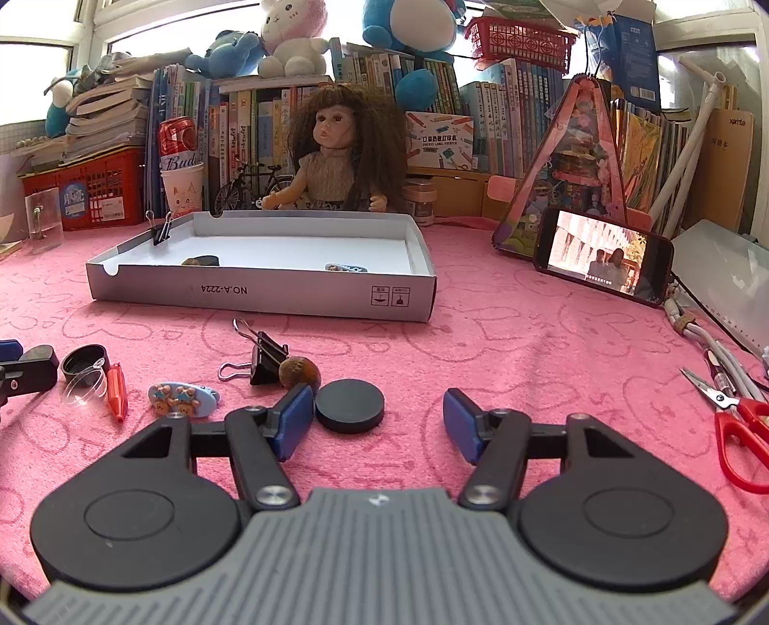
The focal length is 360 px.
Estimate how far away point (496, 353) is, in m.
0.227
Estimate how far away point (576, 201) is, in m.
0.388
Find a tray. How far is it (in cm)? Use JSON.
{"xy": [259, 293], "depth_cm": 24.9}
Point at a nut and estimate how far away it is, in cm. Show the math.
Pixel: (298, 372)
Opposite edges: (278, 371), (320, 376)
Size in pixels = √((320 - 278)² + (376 - 371)²) = 42 px
Real size ≈ 2.2 cm
Depth = focal length × real size / size in pixels = 360 × 2.2 / 42 = 18.9 cm
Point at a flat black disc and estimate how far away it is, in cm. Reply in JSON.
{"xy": [350, 405], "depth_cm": 16.4}
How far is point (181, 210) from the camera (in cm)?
52.6
